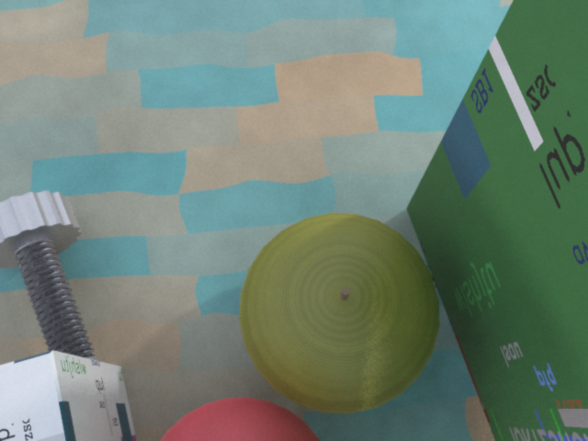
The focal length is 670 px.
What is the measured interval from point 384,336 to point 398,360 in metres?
0.010

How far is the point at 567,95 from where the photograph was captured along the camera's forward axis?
0.131m

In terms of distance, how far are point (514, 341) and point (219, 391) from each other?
121mm

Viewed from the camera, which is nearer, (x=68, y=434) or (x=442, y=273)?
(x=68, y=434)

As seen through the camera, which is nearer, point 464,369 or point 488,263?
point 488,263

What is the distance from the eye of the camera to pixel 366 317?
21.0cm

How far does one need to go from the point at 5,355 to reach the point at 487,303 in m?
0.191

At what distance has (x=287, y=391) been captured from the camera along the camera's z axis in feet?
0.736

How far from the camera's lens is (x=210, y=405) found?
225 millimetres

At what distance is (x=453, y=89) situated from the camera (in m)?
0.302

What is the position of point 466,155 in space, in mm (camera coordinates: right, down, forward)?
(51, -19, 196)

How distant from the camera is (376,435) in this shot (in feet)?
0.860

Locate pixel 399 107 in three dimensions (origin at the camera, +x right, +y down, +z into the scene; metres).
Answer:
(0.047, -0.051, 0.300)

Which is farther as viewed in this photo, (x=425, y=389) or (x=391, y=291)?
(x=425, y=389)

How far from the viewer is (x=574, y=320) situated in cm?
15.8

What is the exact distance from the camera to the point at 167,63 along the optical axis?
0.308 meters

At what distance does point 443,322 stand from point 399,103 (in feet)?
0.325
